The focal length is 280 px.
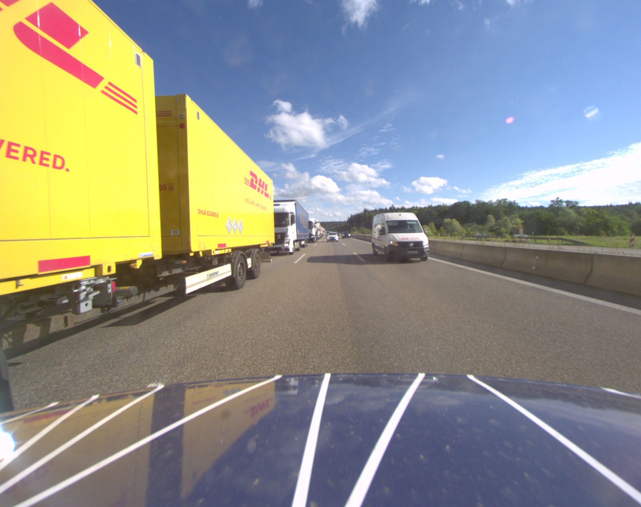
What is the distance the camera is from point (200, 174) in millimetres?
5455

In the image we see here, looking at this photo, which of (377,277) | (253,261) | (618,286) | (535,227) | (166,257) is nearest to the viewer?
(166,257)

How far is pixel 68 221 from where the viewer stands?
273cm

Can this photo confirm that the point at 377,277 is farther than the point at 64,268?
Yes

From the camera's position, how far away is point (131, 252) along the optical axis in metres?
3.56

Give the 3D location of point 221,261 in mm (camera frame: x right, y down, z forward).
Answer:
(-2732, 215, 7770)

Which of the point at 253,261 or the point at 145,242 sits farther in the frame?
the point at 253,261

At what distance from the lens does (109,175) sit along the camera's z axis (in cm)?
319

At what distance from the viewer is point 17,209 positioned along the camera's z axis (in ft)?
7.47

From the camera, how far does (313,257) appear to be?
60.6ft

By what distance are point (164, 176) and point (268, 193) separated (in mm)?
7011

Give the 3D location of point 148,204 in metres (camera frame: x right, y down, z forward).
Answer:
(-2.39, -0.69, 3.89)

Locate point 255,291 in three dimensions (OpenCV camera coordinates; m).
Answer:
(-1.88, 1.09, 8.21)

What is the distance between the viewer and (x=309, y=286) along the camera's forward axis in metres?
8.75

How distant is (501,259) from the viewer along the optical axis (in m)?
10.7

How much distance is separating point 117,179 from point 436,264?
1272 centimetres

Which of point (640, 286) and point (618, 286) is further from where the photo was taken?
point (618, 286)

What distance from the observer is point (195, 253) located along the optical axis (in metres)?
5.23

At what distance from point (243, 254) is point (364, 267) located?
561 cm

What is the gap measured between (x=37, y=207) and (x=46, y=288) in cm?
71

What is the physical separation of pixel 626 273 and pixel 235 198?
958cm

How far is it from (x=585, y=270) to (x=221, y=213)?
31.0 ft

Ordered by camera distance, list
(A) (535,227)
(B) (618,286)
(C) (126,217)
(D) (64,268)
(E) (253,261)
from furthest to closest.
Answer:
(A) (535,227)
(E) (253,261)
(B) (618,286)
(C) (126,217)
(D) (64,268)
